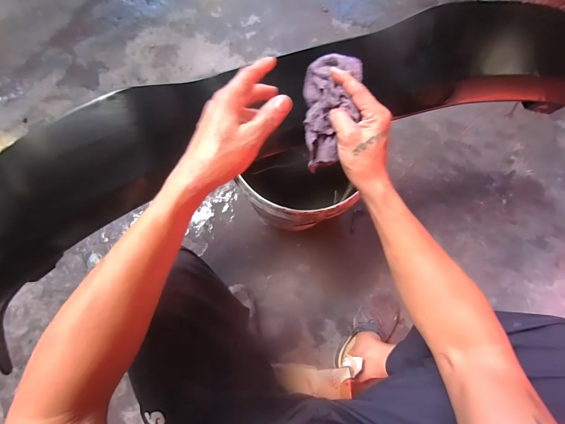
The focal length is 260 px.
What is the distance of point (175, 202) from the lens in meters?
0.250

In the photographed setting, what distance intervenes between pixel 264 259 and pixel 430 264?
54.1cm

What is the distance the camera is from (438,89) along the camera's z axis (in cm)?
49.0

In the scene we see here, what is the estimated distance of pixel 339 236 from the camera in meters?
0.810

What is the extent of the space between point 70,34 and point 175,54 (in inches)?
14.52

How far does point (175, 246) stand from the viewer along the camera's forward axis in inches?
11.13

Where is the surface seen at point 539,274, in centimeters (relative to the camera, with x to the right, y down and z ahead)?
(78.1, 19.0, 80.2)

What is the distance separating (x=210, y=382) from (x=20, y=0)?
1.425 meters

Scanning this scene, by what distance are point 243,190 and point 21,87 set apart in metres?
0.992

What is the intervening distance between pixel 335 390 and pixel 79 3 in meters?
1.485

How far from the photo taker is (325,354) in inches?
29.89

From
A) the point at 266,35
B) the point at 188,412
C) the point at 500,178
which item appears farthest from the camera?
the point at 266,35

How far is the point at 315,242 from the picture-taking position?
0.812 metres

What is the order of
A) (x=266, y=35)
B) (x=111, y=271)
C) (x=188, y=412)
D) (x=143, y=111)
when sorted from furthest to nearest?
(x=266, y=35), (x=143, y=111), (x=188, y=412), (x=111, y=271)

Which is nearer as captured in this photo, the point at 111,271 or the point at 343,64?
the point at 111,271

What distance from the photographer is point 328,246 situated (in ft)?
2.663

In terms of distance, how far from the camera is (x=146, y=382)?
1.129 ft

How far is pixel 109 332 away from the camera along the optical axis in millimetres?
237

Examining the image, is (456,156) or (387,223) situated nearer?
(387,223)

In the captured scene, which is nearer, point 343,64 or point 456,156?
point 343,64

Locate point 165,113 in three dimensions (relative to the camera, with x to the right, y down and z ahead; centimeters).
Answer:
(-21.2, -17.8, 47.4)

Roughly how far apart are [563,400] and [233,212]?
769 millimetres

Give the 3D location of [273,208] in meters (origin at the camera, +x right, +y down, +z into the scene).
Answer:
(-0.017, -0.007, 0.494)
